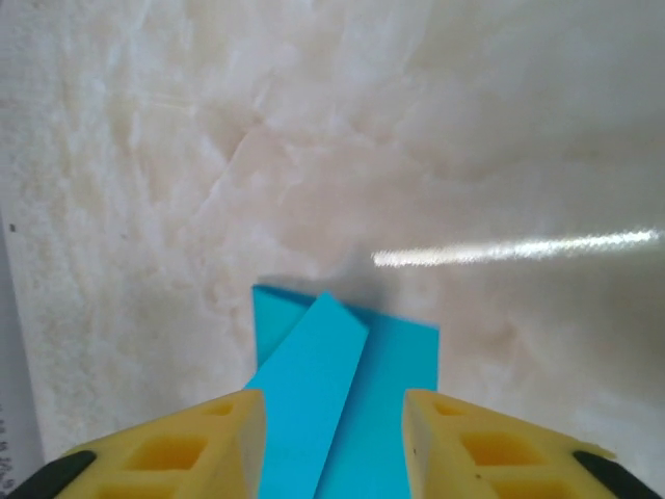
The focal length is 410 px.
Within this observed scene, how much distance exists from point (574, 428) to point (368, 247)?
8.1 centimetres

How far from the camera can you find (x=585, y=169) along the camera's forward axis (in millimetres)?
99

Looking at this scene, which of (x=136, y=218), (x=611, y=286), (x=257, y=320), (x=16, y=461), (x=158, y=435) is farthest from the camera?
(x=16, y=461)

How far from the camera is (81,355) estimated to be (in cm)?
40.0

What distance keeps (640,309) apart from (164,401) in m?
0.280

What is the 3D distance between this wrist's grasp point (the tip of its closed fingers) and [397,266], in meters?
0.059

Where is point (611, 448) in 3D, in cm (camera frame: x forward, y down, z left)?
(10.2, 4.9, -7.1)

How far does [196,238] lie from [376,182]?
0.404 ft

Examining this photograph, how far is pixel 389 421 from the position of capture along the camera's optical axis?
14.9cm

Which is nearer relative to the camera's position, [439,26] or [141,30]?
[439,26]

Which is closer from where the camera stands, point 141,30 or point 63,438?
point 141,30

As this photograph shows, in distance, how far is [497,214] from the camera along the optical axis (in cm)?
11.4

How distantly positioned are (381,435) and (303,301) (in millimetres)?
60

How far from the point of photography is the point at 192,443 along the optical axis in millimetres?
70

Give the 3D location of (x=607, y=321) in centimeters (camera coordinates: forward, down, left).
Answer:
(10.0, 1.7, -6.8)

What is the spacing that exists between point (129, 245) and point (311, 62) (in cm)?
20.1

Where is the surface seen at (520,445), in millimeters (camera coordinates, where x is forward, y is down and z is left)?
(68, 32, -31)

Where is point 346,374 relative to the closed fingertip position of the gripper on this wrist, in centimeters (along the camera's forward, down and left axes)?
(5.7, 0.9, -0.4)

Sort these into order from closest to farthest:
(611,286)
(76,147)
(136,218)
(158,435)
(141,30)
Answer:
(158,435), (611,286), (141,30), (136,218), (76,147)

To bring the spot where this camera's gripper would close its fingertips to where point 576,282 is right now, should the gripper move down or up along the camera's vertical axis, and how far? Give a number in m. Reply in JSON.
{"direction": "up", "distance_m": 0.028}

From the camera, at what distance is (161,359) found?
27.5 cm

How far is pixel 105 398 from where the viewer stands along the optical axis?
368mm

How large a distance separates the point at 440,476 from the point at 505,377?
64mm

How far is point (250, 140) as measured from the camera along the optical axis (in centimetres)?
18.1

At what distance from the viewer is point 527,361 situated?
0.373 feet

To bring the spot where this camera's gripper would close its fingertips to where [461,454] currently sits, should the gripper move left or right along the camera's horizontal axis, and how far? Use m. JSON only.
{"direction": "right", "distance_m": 0.019}

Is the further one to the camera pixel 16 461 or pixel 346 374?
pixel 16 461
